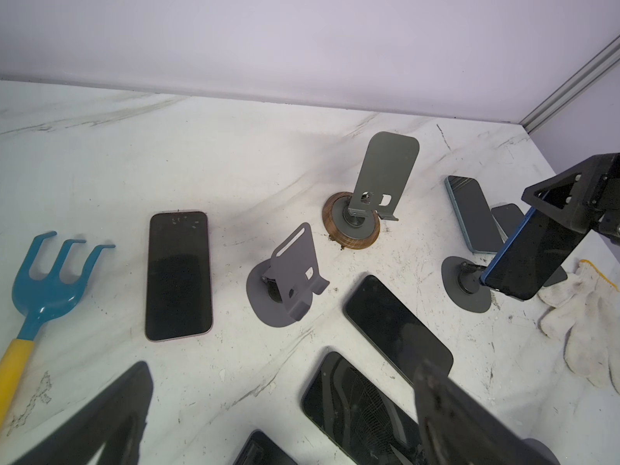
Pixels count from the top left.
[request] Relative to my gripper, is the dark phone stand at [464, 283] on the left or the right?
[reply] Right.
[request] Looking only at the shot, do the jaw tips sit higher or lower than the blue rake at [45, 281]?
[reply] Lower.
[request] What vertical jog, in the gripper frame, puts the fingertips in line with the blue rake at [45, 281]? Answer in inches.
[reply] Down: 3.1 in.
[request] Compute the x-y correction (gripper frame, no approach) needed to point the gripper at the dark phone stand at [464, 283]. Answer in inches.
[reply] Right: 10.6 in, then down: 6.3 in.
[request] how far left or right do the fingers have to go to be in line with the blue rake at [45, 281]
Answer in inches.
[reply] Left: 9.8 in.
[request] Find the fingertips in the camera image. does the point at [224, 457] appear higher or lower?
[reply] Lower.
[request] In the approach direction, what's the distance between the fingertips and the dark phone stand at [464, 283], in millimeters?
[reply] Approximately 256 mm.
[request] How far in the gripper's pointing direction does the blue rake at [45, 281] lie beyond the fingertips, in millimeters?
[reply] Approximately 154 mm.
